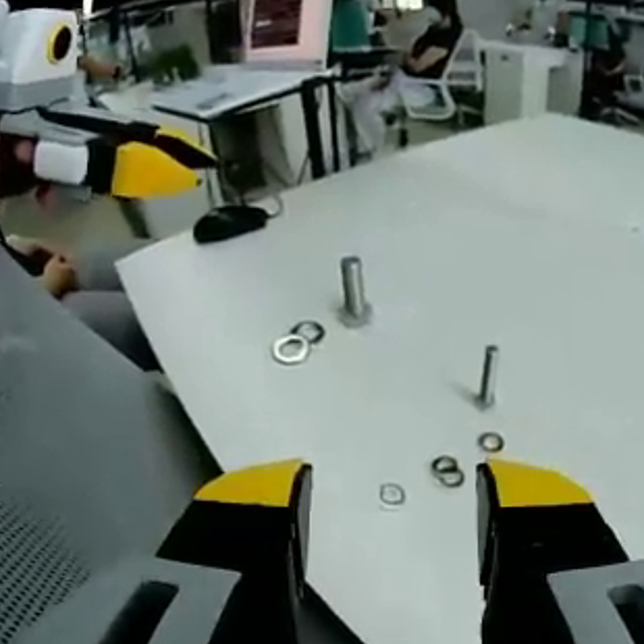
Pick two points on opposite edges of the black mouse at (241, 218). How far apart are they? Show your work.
True span ≈ 11.1 cm
Endpoints: (194, 230), (267, 212)
Span in pixels = √((267 - 194)² + (230 - 212)²) = 75 px
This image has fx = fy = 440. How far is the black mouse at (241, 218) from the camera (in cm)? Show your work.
Depth = focal length × true span / span in pixels = 440 × 11.1 / 75 = 65.1 cm
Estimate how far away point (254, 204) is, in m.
0.705
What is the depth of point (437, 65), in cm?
244.1
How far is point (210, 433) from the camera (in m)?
0.322
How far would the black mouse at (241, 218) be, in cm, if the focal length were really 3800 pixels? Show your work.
Depth = focal length × true span / span in pixels = 3800 × 11.1 / 75 = 562.4 cm
